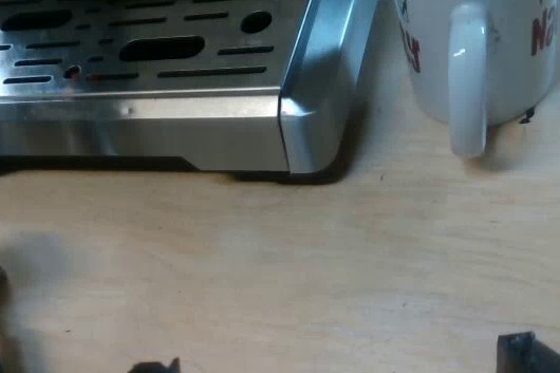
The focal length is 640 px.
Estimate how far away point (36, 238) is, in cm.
40.2
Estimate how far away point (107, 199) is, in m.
0.41
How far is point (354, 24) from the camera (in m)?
0.37
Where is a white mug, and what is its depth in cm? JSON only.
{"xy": [482, 37], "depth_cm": 28.6}
